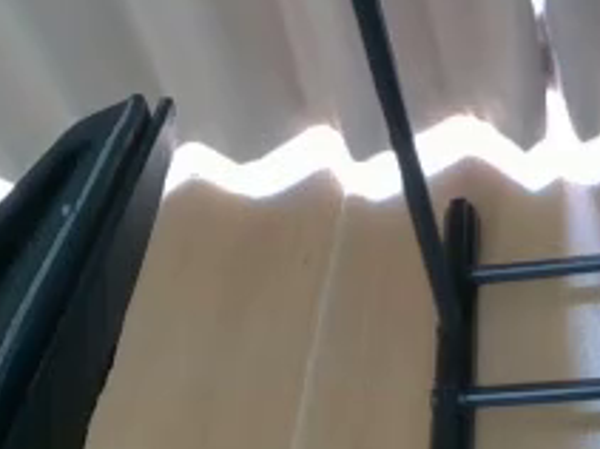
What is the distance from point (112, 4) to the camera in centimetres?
114.4

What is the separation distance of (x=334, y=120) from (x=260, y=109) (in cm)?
9.5

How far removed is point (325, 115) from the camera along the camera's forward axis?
1201 millimetres

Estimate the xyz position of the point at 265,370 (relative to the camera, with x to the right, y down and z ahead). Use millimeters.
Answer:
(-33, 152, 1014)

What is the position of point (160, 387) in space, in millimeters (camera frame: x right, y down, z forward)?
(-145, 173, 1049)

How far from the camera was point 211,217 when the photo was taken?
1.20 meters

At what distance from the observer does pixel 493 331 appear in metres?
0.94

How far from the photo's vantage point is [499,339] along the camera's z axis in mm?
932

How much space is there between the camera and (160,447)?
3.267 ft

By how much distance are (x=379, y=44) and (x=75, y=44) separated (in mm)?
543

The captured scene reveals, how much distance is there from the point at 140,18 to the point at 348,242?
1.204 ft

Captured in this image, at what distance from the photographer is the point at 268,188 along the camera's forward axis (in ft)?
3.93

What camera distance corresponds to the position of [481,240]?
103.2 cm

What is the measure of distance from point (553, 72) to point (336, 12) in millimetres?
260

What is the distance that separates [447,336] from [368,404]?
104 mm

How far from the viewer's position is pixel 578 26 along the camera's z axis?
994 millimetres

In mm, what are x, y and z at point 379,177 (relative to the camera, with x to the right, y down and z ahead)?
(99, -59, 1147)
